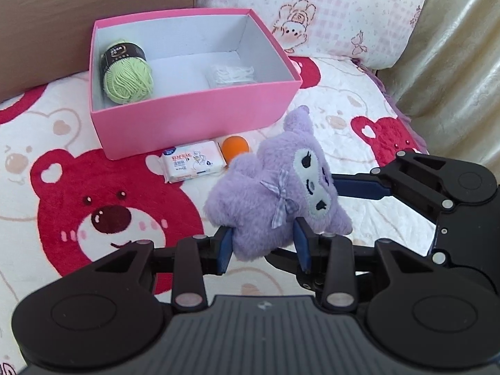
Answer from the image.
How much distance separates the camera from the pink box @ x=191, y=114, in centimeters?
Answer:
~31.2cm.
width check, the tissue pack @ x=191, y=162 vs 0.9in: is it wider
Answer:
Yes.
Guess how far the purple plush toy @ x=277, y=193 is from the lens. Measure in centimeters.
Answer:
~14.9cm.
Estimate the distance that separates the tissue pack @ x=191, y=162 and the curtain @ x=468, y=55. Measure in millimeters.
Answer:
~898mm.
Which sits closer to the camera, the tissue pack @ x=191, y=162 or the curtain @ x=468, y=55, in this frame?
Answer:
The tissue pack.
